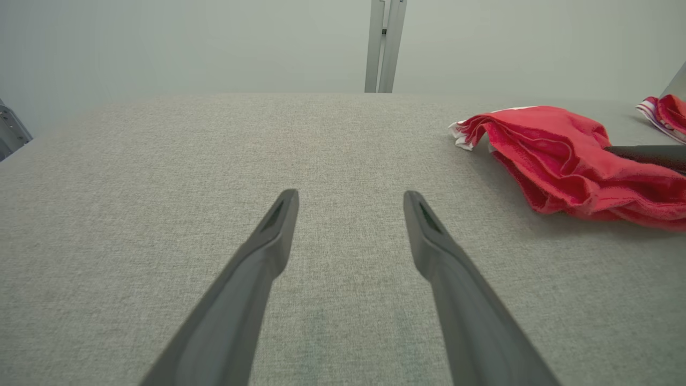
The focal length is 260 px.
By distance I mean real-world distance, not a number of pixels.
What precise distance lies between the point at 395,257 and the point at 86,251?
21.8 cm

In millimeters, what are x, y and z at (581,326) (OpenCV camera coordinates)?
(147, 89, 154)

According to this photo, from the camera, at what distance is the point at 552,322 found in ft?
0.508

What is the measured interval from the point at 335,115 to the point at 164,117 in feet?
0.713

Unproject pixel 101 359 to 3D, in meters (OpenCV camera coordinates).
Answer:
(-0.130, 0.095, 0.132)

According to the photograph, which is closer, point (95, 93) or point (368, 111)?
point (368, 111)

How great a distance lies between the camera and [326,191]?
22.4cm

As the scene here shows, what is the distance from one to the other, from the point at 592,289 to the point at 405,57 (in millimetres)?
644

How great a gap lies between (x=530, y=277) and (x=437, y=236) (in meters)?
0.143

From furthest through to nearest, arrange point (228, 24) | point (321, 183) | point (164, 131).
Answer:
point (228, 24) → point (164, 131) → point (321, 183)

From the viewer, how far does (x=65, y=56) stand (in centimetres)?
60.5

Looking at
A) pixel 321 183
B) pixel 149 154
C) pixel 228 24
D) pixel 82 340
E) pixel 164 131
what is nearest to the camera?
pixel 82 340

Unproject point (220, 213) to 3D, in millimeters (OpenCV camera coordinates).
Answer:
(-96, 23, 203)

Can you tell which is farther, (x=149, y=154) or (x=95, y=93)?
(x=95, y=93)

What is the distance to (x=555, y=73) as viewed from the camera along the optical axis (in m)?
0.730

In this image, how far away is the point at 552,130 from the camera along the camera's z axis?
195 mm

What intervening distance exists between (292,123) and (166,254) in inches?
7.59

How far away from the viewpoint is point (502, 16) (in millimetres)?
626

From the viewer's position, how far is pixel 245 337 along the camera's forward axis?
6.2 cm

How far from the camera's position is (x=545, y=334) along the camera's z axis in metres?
0.150

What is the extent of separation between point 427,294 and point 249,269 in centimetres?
13.1

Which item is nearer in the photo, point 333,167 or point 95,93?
point 333,167

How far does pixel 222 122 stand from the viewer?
31.3cm
